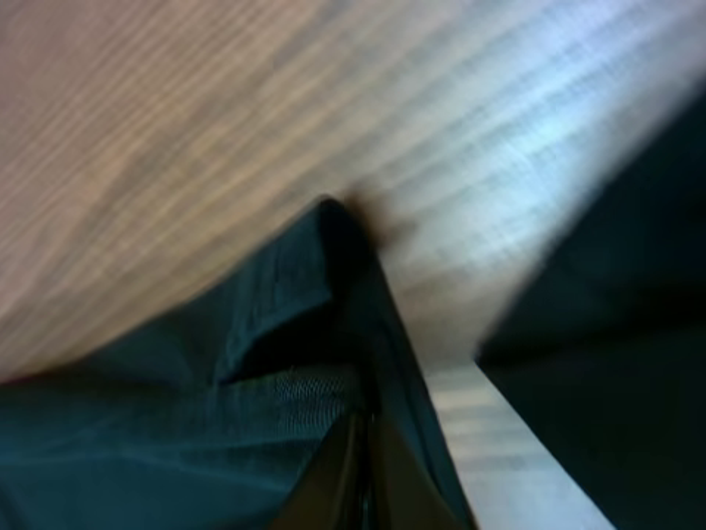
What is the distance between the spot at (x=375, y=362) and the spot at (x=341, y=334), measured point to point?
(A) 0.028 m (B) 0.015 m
(B)

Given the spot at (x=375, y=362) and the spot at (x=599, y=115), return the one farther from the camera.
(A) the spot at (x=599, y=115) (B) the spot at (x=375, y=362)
(B)

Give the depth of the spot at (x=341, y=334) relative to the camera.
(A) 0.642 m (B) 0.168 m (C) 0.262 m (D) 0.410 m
(B)

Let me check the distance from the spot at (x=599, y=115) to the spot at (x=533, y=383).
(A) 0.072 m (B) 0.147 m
(A)

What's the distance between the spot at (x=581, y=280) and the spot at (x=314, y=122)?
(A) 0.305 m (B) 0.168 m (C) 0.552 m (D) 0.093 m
(D)

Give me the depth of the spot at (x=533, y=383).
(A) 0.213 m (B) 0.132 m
(B)

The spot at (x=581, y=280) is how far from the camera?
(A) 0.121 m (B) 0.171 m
(A)

